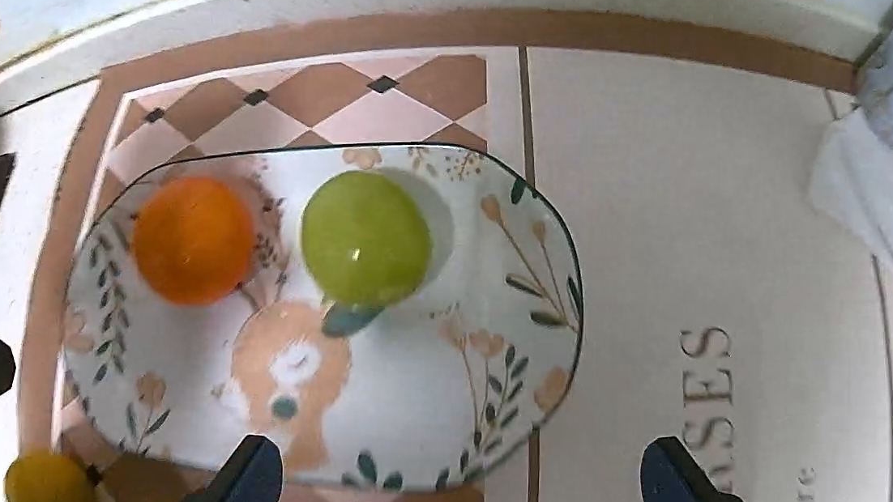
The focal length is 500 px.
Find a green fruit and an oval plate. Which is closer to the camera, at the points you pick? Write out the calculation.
Green fruit: at (365, 240), depth ≈ 19.1 cm
Oval plate: at (420, 400), depth ≈ 22.0 cm
Depths: 19.1 < 22.0
Closer: green fruit
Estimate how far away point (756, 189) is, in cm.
24.6
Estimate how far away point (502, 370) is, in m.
0.219
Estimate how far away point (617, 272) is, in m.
0.239
